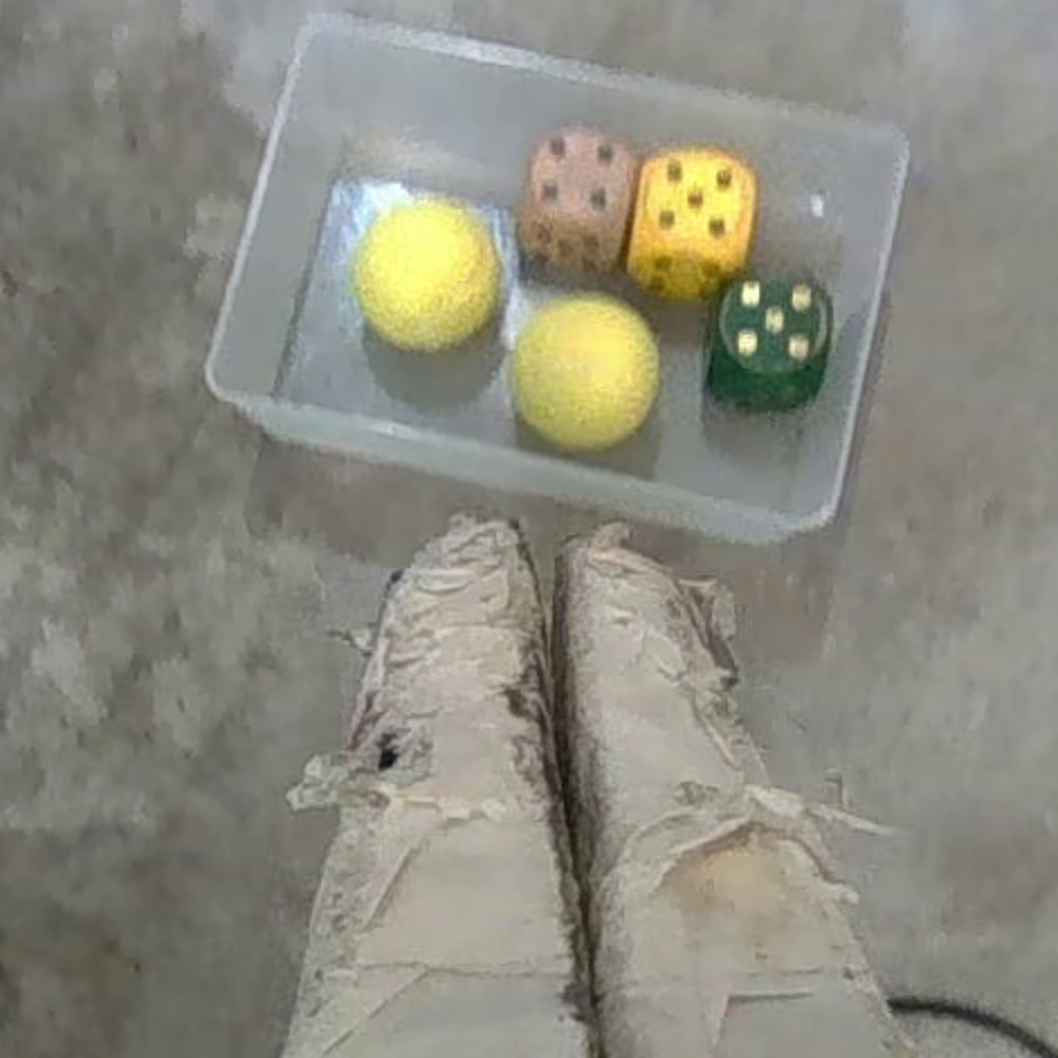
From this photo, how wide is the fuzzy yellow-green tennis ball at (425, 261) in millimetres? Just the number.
64

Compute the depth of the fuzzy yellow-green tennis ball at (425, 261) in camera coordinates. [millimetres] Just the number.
620

